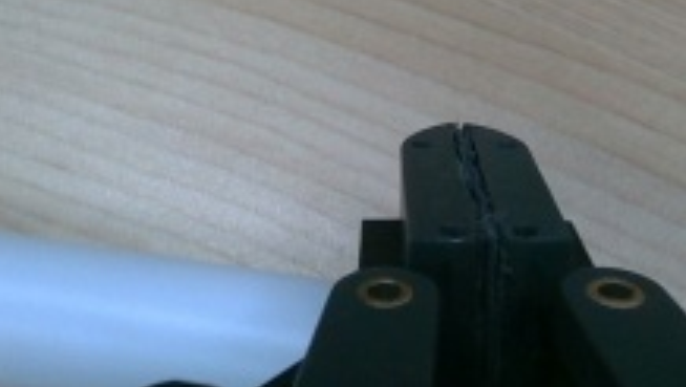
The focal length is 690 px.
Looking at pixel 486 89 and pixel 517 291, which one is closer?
pixel 517 291

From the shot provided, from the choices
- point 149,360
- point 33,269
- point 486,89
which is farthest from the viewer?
point 486,89

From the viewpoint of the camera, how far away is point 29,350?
0.381 feet

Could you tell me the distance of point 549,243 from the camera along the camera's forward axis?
0.08m

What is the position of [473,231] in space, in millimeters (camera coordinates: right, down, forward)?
(15, 4, 79)

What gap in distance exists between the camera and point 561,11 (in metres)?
0.15

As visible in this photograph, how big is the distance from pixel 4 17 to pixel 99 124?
1.42 inches

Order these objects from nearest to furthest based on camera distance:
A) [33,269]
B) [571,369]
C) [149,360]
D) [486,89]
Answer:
[571,369], [149,360], [33,269], [486,89]

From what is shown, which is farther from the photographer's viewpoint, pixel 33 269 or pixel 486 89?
pixel 486 89

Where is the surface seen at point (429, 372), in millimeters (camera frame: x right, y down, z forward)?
(8, 16, 61)

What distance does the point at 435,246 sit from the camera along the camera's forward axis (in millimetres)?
78

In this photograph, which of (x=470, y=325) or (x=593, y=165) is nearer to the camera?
(x=470, y=325)

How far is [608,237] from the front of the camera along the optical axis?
128 mm

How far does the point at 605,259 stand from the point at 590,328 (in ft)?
0.22

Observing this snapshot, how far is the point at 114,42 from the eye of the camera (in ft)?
0.49

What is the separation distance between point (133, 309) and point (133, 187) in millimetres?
45

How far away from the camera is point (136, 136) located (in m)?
0.14

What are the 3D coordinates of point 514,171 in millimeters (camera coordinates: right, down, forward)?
(23, -3, 91)

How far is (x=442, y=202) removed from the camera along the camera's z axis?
8.5 centimetres

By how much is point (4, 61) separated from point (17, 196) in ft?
0.10

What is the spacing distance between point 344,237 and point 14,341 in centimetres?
5.7

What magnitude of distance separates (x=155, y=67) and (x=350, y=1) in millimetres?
44

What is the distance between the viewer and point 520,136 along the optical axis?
5.37 inches
